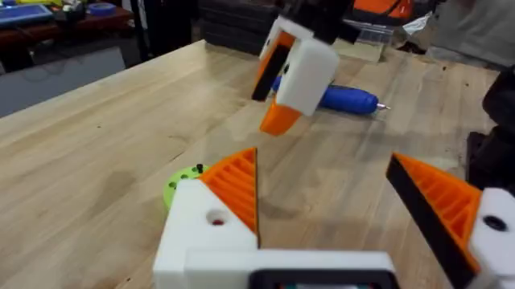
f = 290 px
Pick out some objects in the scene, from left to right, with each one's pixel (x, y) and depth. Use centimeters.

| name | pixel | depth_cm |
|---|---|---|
| green plastic disc | [188, 172] | 38.7 |
| black case | [245, 26] | 75.9 |
| blue electric screwdriver | [357, 101] | 54.3 |

